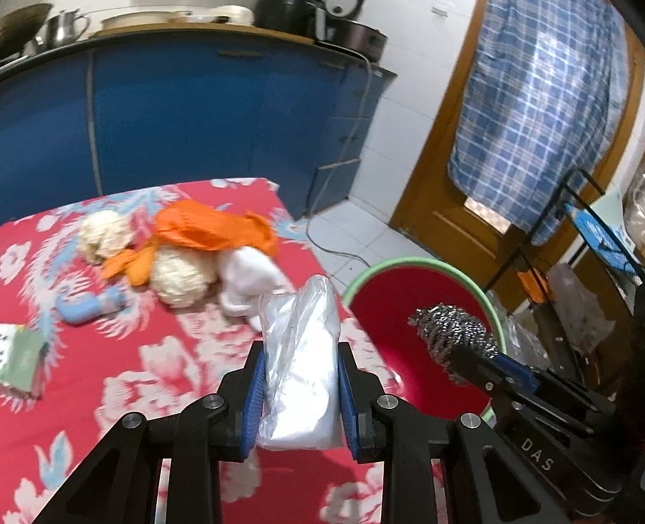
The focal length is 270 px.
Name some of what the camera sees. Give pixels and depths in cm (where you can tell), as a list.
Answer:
- wooden door [442,197]: 125.4 cm
- blue checked cloth [540,103]
- clear crumpled plastic bag [302,364]

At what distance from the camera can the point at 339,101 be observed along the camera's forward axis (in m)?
0.95

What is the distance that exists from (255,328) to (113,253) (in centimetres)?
15.8

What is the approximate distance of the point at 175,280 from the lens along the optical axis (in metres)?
0.18

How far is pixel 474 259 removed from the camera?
1.28 metres

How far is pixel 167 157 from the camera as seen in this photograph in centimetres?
55.1

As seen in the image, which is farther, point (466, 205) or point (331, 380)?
point (466, 205)

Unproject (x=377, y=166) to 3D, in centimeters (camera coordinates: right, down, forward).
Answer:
(29.7, -51.3, 139.5)

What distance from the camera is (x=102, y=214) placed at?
8.09 inches

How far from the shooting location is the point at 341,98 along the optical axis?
94.7 cm

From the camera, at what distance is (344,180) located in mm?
1409

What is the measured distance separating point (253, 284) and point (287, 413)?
0.373 feet

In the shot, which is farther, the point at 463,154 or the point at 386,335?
the point at 463,154

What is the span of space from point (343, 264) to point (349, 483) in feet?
3.42

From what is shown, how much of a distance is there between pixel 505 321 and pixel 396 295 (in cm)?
33.4

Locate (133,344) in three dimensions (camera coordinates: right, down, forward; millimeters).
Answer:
(-149, 64, 173)

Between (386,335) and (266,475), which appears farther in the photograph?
(386,335)

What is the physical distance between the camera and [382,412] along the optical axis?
70mm
